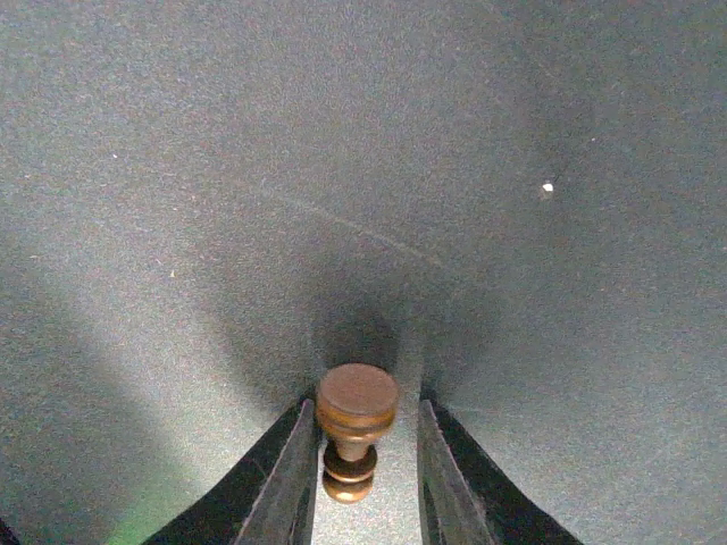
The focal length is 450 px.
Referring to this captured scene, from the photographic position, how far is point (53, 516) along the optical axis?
0.349 ft

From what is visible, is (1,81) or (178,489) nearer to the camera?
(1,81)

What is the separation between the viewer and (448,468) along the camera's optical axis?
0.212ft

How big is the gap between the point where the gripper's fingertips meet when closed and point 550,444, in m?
0.040

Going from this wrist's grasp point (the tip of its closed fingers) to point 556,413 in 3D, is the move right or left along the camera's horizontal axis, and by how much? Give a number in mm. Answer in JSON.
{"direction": "right", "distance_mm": 40}

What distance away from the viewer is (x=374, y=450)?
9.7 cm

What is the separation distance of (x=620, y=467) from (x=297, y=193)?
0.298 feet

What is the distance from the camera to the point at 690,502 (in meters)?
0.099

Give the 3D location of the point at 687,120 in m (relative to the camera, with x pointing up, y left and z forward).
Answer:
(0.027, -0.056, 0.077)

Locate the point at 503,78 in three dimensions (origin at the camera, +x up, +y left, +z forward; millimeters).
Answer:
(34, -24, 76)

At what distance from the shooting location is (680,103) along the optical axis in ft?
0.250

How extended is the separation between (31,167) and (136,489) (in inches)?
2.93

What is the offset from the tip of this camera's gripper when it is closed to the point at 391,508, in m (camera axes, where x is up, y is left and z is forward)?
(-0.021, -0.005, 0.007)

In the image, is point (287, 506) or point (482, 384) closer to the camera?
point (287, 506)

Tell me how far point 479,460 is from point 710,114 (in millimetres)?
71

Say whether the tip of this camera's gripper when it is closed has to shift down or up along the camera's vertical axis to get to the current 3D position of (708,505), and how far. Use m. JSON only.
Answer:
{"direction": "down", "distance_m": 0.018}

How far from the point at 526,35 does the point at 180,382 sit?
0.095 m

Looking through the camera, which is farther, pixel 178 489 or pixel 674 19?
pixel 178 489

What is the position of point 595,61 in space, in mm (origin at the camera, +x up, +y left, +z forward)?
(36, -39, 75)

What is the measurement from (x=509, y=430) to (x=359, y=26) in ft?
0.278

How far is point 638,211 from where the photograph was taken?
0.082 m

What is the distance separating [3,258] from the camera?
8.9 cm

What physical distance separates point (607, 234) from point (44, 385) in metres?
0.121

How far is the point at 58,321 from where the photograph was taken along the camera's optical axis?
3.64 inches

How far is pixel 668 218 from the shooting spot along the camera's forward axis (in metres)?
0.082
